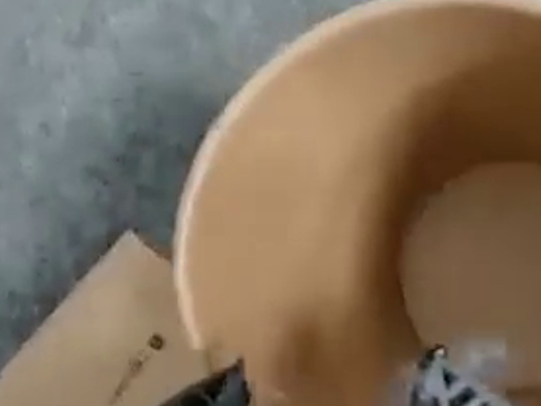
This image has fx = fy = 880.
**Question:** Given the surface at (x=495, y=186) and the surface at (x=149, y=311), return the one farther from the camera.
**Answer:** Farther: the surface at (x=495, y=186)

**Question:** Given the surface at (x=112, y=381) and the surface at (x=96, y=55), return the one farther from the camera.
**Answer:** Farther: the surface at (x=96, y=55)

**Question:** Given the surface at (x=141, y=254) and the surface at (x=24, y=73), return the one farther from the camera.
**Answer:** Farther: the surface at (x=24, y=73)

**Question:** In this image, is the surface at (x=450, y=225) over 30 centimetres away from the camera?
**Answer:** No

